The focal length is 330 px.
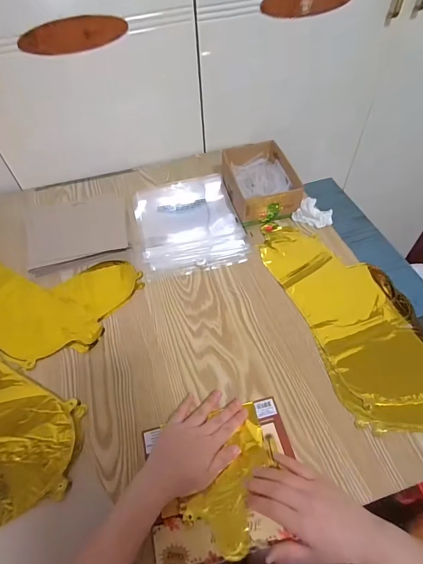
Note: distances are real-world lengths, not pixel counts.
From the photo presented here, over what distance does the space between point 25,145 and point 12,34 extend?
0.199 m

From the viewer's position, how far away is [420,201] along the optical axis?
1410 millimetres

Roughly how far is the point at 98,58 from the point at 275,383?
0.711 metres

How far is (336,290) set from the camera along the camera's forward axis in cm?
59.3

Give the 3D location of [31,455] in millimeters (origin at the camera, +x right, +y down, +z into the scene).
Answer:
(-241, 234, 425)

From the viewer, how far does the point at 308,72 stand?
3.329 ft

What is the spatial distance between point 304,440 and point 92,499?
28.6 centimetres

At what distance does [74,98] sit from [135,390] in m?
0.626

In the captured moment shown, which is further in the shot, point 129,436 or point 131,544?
point 129,436

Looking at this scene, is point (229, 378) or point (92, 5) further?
point (92, 5)

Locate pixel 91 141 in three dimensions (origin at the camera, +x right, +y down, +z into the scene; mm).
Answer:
(-285, -330, 799)

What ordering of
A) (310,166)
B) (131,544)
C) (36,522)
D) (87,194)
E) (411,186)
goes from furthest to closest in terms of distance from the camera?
(411,186) → (310,166) → (87,194) → (36,522) → (131,544)

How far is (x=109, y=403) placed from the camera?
47.6 cm

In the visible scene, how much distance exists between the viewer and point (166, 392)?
482 mm

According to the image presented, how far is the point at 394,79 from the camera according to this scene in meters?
1.245

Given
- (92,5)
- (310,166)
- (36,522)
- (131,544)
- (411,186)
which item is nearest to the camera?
(131,544)

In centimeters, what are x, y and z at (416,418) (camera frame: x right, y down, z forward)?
(28.3, 19.1, 44.7)

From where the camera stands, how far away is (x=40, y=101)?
701 millimetres

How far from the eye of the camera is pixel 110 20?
63.0cm

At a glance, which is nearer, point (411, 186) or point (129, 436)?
point (129, 436)

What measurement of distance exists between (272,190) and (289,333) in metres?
0.328

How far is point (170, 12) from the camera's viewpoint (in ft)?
2.191

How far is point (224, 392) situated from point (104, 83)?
68.3 cm
